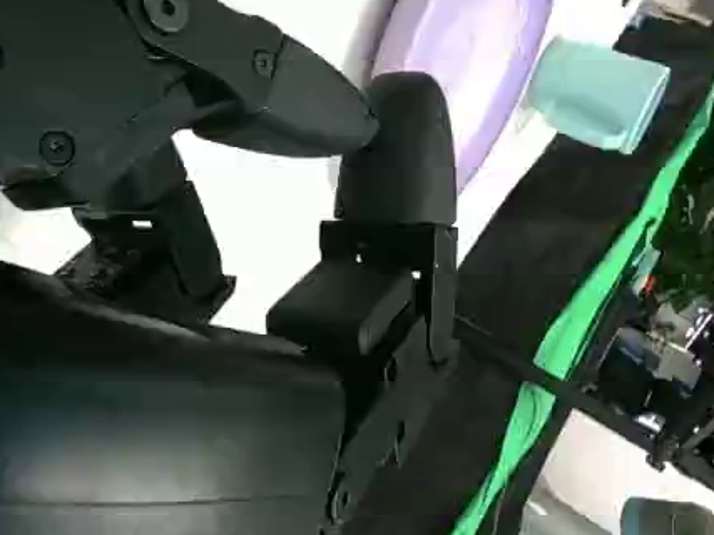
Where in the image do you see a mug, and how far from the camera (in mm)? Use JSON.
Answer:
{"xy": [594, 96], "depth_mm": 518}

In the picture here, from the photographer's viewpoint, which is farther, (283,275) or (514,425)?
(514,425)

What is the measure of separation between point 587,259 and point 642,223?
0.18m

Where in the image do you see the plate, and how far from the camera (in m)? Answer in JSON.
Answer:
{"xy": [475, 2], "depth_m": 0.367}

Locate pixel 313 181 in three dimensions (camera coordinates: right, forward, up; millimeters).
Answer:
(-21, 321, 43)

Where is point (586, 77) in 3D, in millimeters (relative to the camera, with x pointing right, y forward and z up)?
(186, 523, 155)

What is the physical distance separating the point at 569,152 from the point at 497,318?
0.30 m

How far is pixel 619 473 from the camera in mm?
1861

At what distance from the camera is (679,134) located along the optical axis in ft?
3.39

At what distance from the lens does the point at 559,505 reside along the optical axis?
5.139 ft

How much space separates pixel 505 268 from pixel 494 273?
0.02 m

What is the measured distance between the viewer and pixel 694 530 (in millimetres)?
1363

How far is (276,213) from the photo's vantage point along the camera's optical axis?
308 mm

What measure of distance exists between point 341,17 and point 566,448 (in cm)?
185.7

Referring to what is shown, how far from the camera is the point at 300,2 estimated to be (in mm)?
237

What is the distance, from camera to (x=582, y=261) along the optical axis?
972mm

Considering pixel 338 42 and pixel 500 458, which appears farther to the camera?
pixel 500 458

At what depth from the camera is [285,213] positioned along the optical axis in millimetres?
314

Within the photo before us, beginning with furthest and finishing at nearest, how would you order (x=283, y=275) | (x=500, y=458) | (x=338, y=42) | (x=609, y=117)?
(x=500, y=458) > (x=609, y=117) > (x=283, y=275) > (x=338, y=42)
